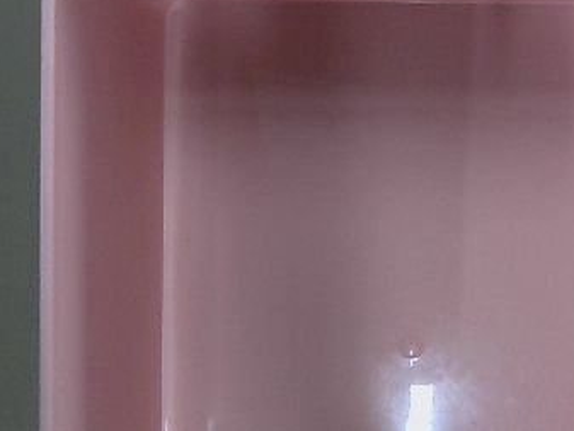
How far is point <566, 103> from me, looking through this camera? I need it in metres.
0.334 m

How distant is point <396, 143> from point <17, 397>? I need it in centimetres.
20.9 cm

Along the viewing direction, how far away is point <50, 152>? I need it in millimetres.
260 mm

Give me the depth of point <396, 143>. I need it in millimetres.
345 mm

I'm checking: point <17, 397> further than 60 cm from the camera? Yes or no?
no

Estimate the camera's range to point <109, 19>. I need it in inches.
11.6 in

